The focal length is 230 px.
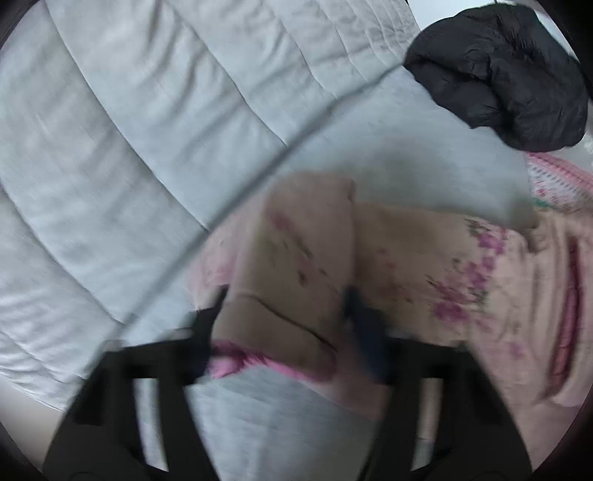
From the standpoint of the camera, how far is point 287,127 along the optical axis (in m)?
0.282

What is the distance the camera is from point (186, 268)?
0.742ft

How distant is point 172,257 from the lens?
0.705ft

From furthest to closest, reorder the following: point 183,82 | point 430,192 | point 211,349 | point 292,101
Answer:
point 292,101 → point 430,192 → point 183,82 → point 211,349

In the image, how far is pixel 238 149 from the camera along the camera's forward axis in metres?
0.244

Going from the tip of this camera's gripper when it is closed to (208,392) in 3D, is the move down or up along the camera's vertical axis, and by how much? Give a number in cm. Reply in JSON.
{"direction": "down", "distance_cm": 12.6}

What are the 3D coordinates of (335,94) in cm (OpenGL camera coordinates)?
(8.1, 23.7, -33.1)

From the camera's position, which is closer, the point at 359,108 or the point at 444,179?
the point at 444,179

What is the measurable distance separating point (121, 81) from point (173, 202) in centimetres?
14.6

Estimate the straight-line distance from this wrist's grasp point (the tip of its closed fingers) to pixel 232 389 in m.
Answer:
0.136

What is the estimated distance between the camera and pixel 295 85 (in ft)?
0.902

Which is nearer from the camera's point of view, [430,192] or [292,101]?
[430,192]

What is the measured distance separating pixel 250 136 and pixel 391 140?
224mm

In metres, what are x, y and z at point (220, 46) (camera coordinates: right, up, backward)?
(-0.081, 0.224, -0.194)

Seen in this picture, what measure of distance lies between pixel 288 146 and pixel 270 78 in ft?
0.322

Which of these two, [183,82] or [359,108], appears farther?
[359,108]

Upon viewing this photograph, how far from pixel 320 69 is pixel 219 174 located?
0.811 feet

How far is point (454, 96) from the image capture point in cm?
27.3

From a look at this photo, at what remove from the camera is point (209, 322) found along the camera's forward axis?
83 mm

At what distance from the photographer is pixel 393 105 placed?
1.255ft

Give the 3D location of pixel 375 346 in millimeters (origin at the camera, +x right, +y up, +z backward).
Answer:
(33, -42, -73)

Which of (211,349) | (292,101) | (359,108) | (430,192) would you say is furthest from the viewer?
(359,108)

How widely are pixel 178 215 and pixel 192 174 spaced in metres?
0.045

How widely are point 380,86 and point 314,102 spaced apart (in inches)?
10.08

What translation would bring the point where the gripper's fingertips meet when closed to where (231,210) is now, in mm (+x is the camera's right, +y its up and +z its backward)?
(-64, 61, -123)

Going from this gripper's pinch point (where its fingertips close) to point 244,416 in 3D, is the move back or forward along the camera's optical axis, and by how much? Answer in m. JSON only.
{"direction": "forward", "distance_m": 0.027}

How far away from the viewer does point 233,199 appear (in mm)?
252
